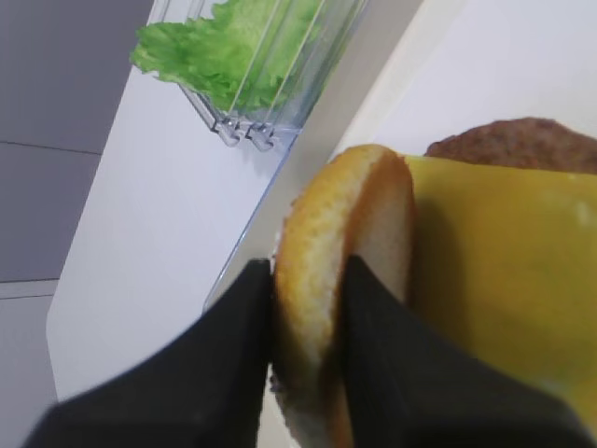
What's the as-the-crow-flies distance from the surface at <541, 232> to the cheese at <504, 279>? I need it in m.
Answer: 0.018
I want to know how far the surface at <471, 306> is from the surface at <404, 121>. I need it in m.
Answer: 0.119
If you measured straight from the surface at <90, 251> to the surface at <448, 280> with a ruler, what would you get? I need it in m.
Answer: 0.559
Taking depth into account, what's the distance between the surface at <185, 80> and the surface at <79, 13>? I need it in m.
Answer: 0.630
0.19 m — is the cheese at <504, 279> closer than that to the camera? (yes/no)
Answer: yes
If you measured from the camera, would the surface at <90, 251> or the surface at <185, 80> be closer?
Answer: surface at <185, 80>
